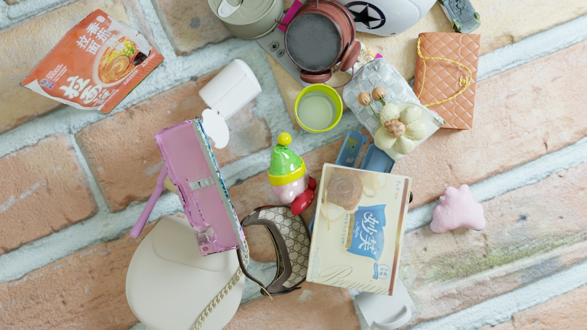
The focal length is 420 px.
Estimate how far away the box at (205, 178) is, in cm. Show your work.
Edge pixels: (176, 124), (224, 250)
Physical span ≈ 22.0 cm
Span in the image = √((224 - 176)² + (250 - 124)²) = 135 px
Depth = focal length × physical span / span in the image = 420 × 22.0 / 135 = 68.4 cm
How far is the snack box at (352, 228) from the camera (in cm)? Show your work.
Edge pixels: (368, 170), (348, 288)
Physical span ≈ 20.9 cm
Span in the image = √((368 - 348)² + (288 - 170)²) = 120 px
Depth = focal length × physical span / span in the image = 420 × 20.9 / 120 = 73.2 cm
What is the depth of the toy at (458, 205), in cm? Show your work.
Edge pixels: (429, 224), (486, 223)
Physical span ≈ 10.6 cm
Span in the image = √((486 - 429)² + (224 - 223)²) = 57 px
Depth = focal length × physical span / span in the image = 420 × 10.6 / 57 = 78.1 cm
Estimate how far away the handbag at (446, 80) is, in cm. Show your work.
Edge pixels: (451, 32), (443, 127)
Physical span ≈ 17.7 cm
Span in the image = √((451 - 443)² + (127 - 32)²) = 95 px
Depth = focal length × physical span / span in the image = 420 × 17.7 / 95 = 78.3 cm
